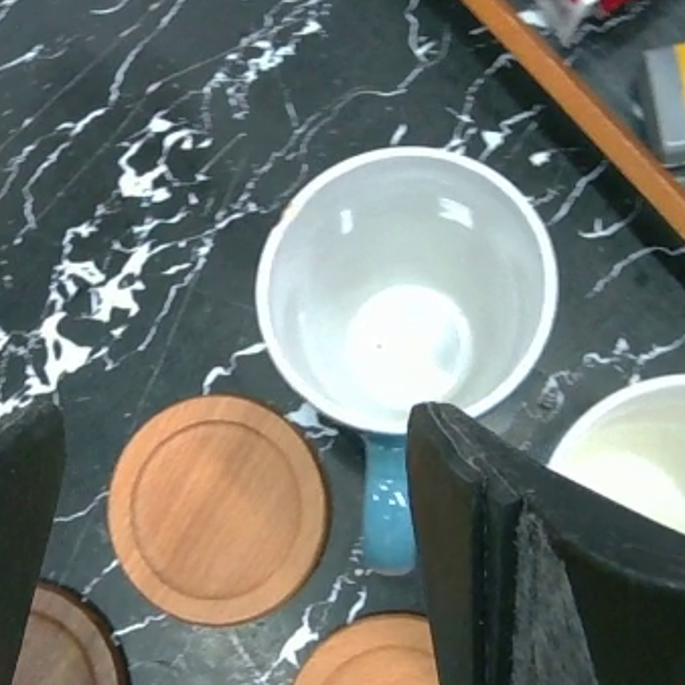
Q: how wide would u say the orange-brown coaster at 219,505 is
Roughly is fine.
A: 9 cm
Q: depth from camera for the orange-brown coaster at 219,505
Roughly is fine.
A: 32 cm
